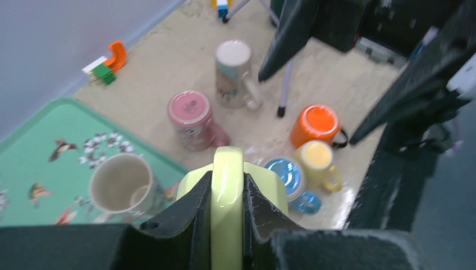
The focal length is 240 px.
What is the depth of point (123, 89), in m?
0.616
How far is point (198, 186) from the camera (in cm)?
11.4
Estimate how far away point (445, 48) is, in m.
0.142
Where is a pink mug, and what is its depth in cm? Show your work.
Pixel: (200, 133)
Opposite edges: (180, 93), (209, 147)
Size in pixels = sqrt((209 - 180)^2 + (147 - 93)^2) = 61 px
Actual size ≈ 13.2 cm
Distance = focal length * actual size / size in pixels = 240 * 13.2 / 61 = 51.9 cm
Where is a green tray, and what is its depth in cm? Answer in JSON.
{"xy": [45, 177], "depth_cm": 50.2}
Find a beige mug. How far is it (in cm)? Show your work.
Pixel: (238, 95)
Opposite edges: (226, 41), (241, 107)
Size in pixels = sqrt((241 - 226)^2 + (107 - 41)^2) = 68 px
Actual size ≈ 15.3 cm
Distance = focal length * actual size / size in pixels = 240 * 15.3 / 68 = 54.0 cm
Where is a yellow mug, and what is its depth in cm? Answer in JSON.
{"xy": [312, 154], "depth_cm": 43.0}
